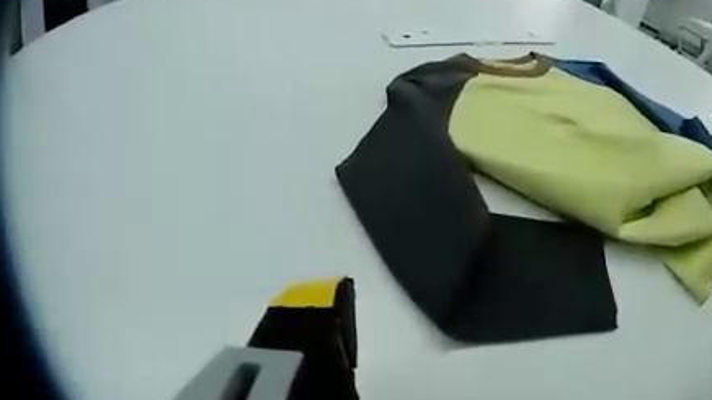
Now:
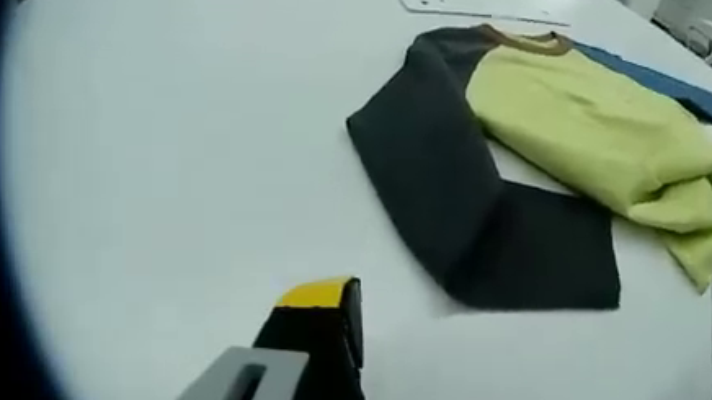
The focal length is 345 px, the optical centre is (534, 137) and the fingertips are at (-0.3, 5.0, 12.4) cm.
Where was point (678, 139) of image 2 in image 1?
[665, 150]
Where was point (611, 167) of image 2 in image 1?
[599, 188]
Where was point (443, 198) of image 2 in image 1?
[433, 238]
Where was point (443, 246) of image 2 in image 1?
[436, 286]
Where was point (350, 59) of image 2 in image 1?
[335, 104]
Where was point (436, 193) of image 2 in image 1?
[426, 233]
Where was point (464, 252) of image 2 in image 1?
[457, 288]
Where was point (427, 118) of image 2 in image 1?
[412, 158]
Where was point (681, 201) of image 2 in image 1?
[673, 214]
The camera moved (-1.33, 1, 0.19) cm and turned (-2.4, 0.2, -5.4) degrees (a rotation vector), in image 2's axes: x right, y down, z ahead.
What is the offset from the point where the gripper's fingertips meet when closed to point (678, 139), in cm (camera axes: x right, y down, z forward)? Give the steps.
In image 1: (665, 150)
Lens distortion: too large to triangulate
Depth by eye ≈ 29.9 cm
Right of the camera ≈ 13.3 cm
Down from the camera ≈ 0.2 cm
Offset = (right, down, depth) - fingertips = (13.3, 0.2, 29.9) - (-0.3, 5.0, 12.4) = (13.6, -4.8, 17.5) cm
Would the fingertips close on that exact spot? no
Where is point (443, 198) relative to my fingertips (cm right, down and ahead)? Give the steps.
In image 1: (433, 238)
Lens distortion: too large to triangulate
Depth by eye ≈ 18.8 cm
Right of the camera ≈ -5.1 cm
Down from the camera ≈ 3.5 cm
Offset = (right, down, depth) - fingertips = (-5.1, 3.5, 18.8) - (-0.3, 5.0, 12.4) = (-4.8, -1.5, 6.4) cm
Would the fingertips close on that exact spot? no
